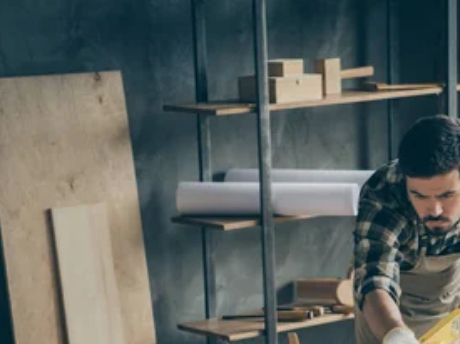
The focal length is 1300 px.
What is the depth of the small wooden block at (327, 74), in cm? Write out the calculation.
Edges: (328, 57), (328, 97)
True span ≈ 15.1 cm
Span in pixels = 97 - 57 = 40 px
Depth = focal length · true span / span in pixels = 1300 · 15.1 / 40 = 490.8 cm
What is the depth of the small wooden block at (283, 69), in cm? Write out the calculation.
Edges: (267, 68), (303, 66)
True span ≈ 13.5 cm
Span in pixels = √((303 - 267)² + (68 - 66)²) = 36 px
Depth = focal length · true span / span in pixels = 1300 · 13.5 / 36 = 487.5 cm
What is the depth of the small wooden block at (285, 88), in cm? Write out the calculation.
Edges: (238, 90), (322, 87)
True span ≈ 31.4 cm
Span in pixels = √((322 - 238)² + (90 - 87)²) = 84 px
Depth = focal length · true span / span in pixels = 1300 · 31.4 / 84 = 486.0 cm
